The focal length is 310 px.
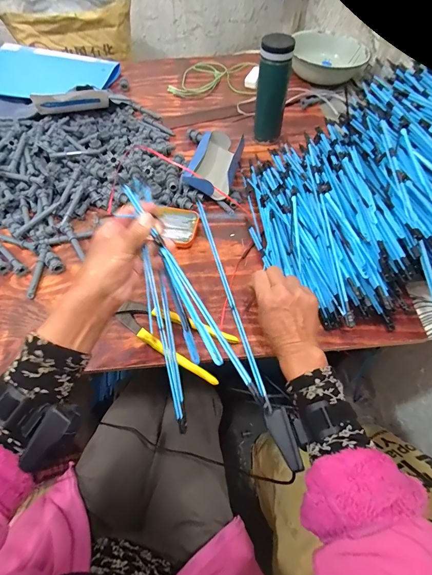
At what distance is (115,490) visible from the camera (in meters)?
0.544

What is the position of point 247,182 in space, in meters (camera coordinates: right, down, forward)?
(0.061, -0.202, 0.598)

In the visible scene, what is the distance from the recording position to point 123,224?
36.3 centimetres

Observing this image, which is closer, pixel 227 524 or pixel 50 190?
pixel 227 524

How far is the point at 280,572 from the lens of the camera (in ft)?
1.812

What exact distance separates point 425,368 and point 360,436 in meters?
0.625

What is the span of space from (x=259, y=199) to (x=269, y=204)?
0.030 metres

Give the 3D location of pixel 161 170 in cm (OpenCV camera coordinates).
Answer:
(-10.9, -23.2, 61.6)

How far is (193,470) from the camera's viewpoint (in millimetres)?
546

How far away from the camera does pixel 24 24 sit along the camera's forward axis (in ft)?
4.068

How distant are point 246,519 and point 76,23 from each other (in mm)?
1929

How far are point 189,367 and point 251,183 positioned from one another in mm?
368

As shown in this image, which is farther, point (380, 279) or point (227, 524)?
point (227, 524)

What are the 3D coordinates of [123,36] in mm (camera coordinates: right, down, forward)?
(-396, -1083, 1333)

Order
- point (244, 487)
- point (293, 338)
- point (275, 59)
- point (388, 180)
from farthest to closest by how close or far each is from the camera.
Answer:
point (244, 487) → point (275, 59) → point (388, 180) → point (293, 338)

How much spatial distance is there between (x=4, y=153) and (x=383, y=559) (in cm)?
82.7

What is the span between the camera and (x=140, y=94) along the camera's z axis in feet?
2.798

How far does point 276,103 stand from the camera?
643mm

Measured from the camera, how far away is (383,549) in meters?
0.255

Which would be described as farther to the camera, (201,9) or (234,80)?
(201,9)

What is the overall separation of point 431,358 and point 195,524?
2.173ft

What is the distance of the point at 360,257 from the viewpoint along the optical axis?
17.66 inches

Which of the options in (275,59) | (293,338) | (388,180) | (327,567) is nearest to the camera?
(327,567)
